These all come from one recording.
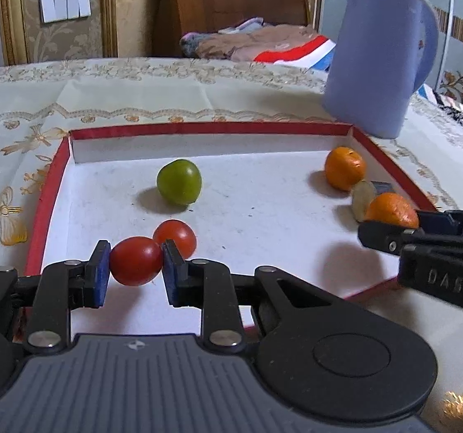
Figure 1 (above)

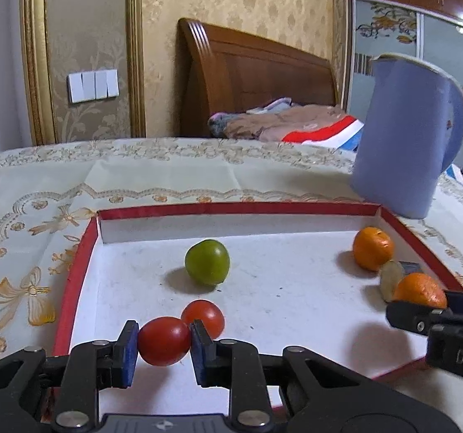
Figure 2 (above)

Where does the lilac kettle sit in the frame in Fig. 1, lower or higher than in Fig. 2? higher
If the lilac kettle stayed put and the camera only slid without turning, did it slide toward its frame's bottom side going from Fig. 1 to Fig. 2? no
